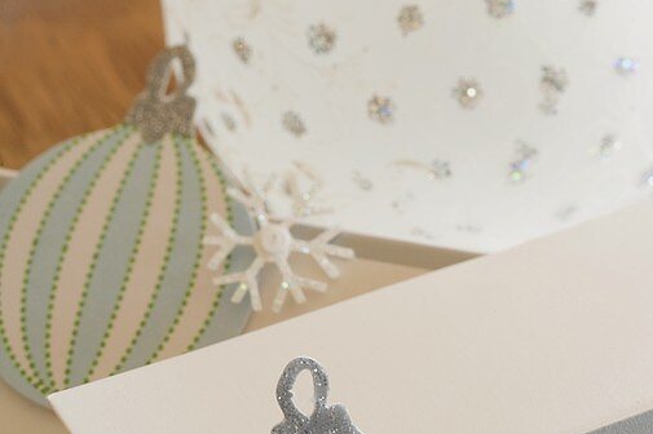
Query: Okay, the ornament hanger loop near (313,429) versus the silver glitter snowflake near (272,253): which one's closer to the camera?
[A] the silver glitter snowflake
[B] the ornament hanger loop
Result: [B] the ornament hanger loop
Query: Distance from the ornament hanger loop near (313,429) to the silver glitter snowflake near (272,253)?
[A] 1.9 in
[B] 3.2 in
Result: [A] 1.9 in
